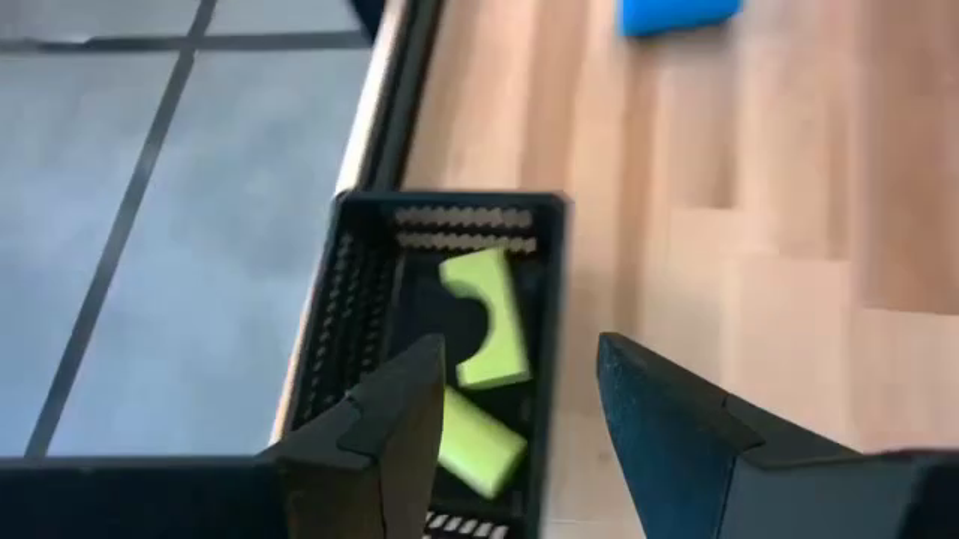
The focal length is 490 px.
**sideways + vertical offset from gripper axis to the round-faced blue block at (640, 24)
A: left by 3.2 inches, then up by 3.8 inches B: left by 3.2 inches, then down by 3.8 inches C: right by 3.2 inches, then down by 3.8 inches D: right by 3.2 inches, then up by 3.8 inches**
D: right by 3.2 inches, then up by 3.8 inches

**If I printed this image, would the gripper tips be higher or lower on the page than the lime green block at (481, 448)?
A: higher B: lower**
A: higher

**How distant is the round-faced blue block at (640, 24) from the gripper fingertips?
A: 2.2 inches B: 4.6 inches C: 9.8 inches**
C: 9.8 inches

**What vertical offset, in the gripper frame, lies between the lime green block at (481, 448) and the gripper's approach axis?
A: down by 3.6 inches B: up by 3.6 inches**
A: down by 3.6 inches

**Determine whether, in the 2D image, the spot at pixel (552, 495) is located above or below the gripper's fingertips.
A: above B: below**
B: below

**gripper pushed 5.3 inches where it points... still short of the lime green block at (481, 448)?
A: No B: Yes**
A: No

